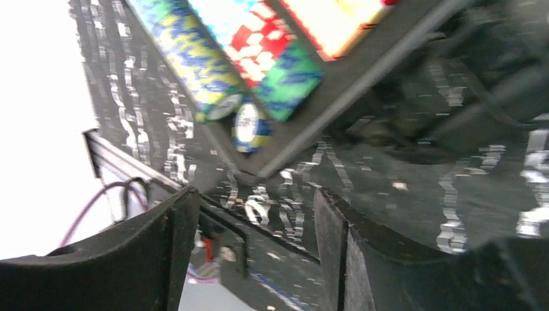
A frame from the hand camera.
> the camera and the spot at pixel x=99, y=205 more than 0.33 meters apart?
Yes.
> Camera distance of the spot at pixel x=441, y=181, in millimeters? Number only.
194
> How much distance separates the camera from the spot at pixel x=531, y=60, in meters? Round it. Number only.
0.13
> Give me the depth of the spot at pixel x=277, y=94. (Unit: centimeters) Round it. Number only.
17
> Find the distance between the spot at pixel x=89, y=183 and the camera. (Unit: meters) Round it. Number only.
0.62
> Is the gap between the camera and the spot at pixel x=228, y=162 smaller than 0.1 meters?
No.
